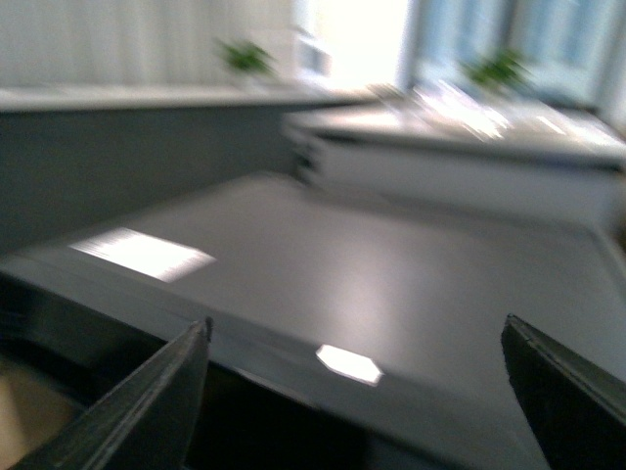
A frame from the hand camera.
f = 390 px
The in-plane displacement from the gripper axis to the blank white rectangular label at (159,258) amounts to 7 in to the left and 7 in down.
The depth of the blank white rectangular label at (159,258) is 18 in.
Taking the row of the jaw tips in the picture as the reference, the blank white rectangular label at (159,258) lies above it.
